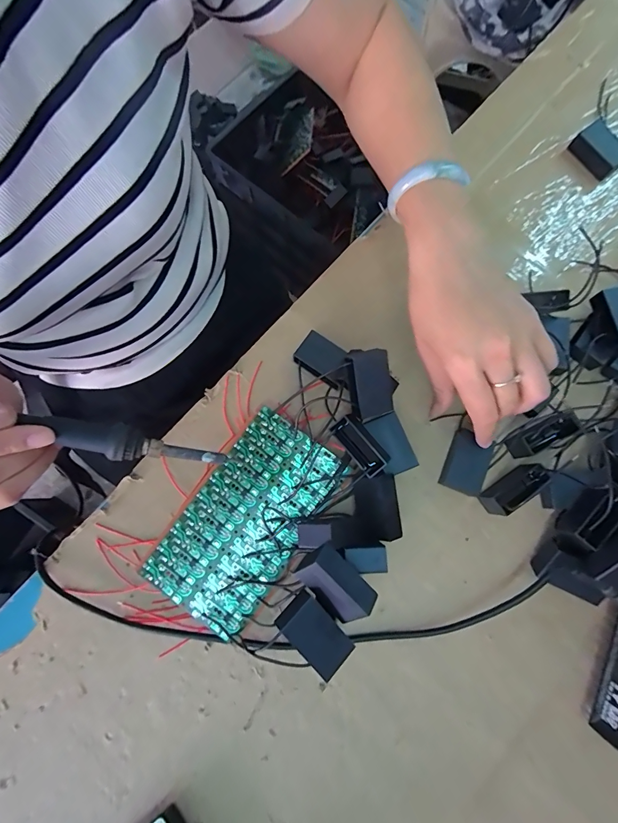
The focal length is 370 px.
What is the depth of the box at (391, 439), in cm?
30.9
